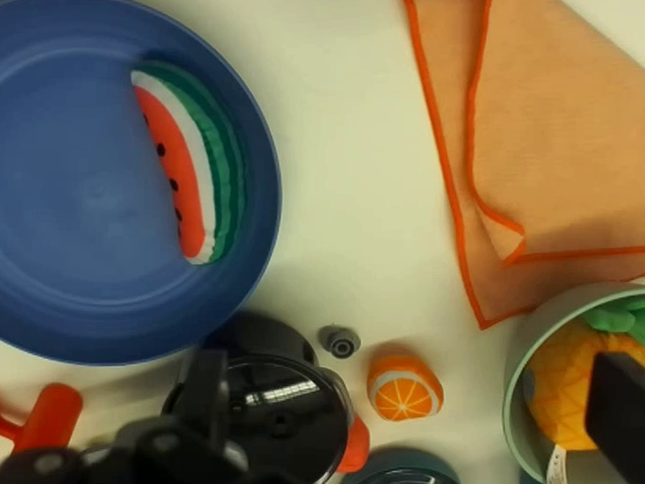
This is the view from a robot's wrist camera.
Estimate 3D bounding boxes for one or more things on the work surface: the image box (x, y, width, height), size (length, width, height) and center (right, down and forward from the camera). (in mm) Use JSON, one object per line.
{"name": "toy orange half", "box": [367, 355, 76, 66], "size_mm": [52, 42, 44], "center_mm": [61, 108, 523]}

